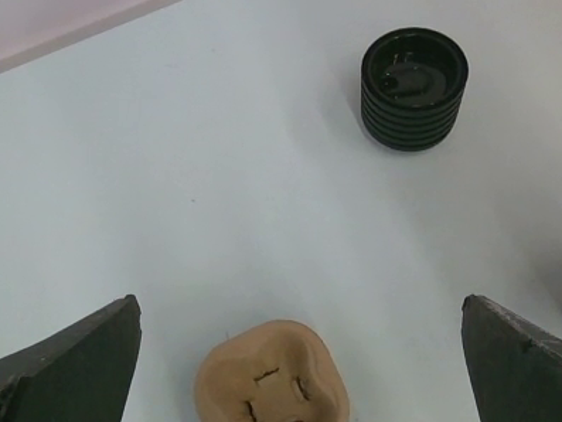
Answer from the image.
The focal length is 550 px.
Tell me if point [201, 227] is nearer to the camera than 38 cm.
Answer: no
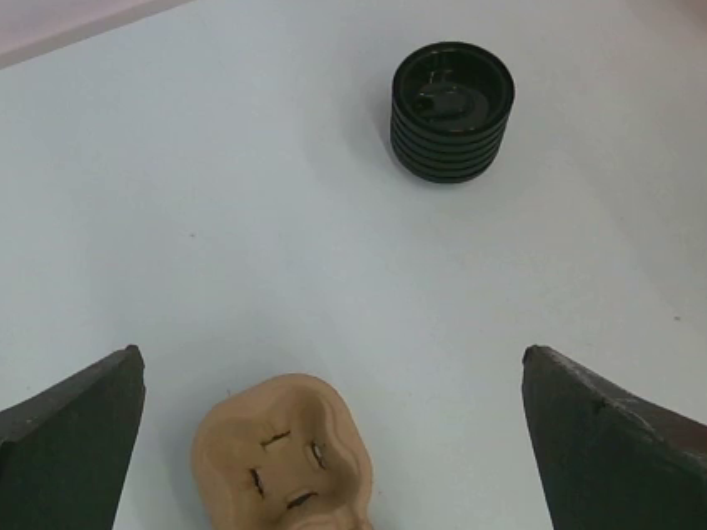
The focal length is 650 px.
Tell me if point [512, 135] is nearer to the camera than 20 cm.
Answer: no
